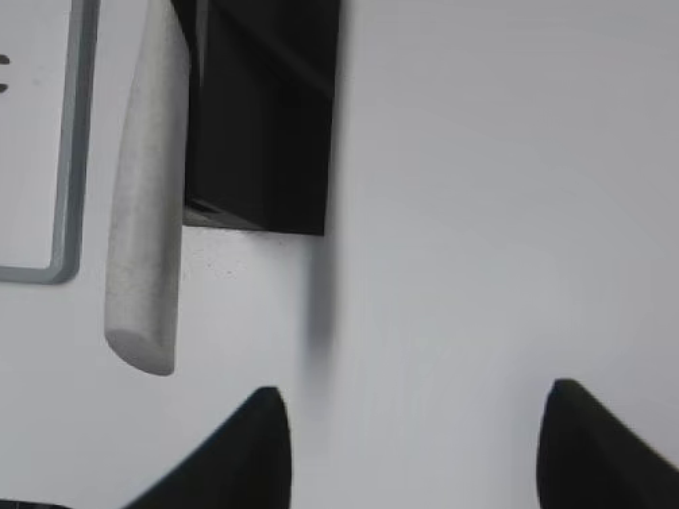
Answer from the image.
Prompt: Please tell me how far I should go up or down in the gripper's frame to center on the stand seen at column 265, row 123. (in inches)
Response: up 0.6

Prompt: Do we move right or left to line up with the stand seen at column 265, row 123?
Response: left

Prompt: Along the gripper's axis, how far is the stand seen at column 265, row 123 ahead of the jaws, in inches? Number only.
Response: 9.4

